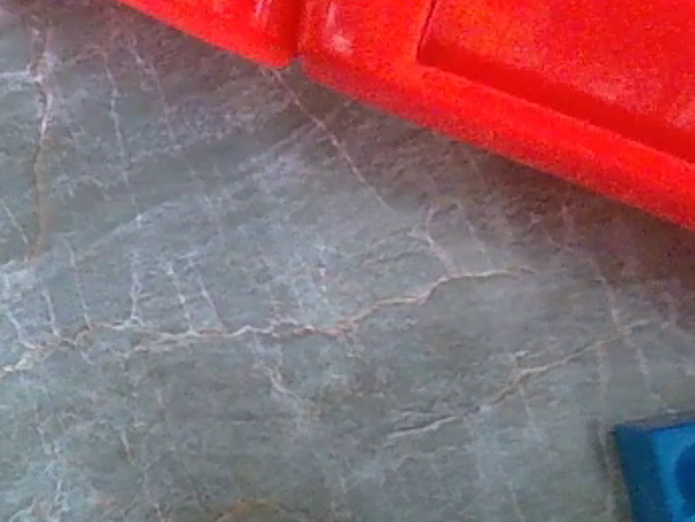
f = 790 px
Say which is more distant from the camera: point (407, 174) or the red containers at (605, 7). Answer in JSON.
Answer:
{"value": "point (407, 174)"}
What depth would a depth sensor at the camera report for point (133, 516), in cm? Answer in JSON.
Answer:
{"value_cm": 12.3}
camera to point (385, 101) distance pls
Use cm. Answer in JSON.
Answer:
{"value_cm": 10.2}
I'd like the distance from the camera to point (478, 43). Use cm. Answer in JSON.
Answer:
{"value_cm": 9.1}
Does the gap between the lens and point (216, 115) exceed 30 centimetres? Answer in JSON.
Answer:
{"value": false}
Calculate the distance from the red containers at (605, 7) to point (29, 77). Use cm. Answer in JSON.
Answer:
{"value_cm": 9.8}
